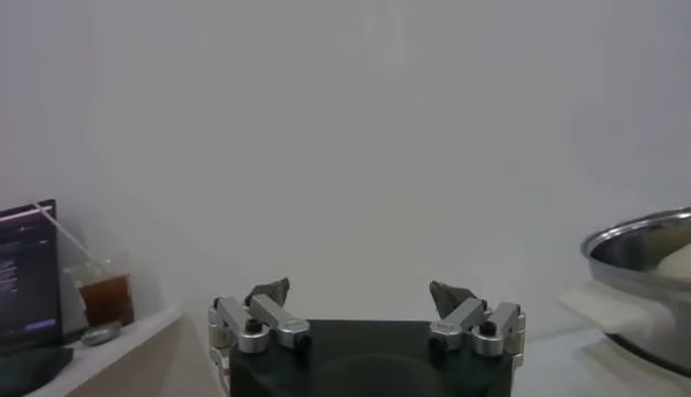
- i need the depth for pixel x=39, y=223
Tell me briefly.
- Maybe 62.8 cm.
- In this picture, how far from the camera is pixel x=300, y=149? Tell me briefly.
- Approximately 63.2 cm.
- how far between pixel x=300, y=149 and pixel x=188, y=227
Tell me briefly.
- I'd say 25.2 cm.
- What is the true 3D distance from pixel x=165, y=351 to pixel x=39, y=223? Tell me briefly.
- It comes to 32.2 cm.
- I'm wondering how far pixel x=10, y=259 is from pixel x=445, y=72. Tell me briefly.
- Around 82.8 cm, point to point.
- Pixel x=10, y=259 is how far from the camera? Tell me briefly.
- Looks like 61.7 cm.
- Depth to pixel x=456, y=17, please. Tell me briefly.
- It's about 61.1 cm away.
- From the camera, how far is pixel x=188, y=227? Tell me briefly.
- Looks like 65.0 cm.
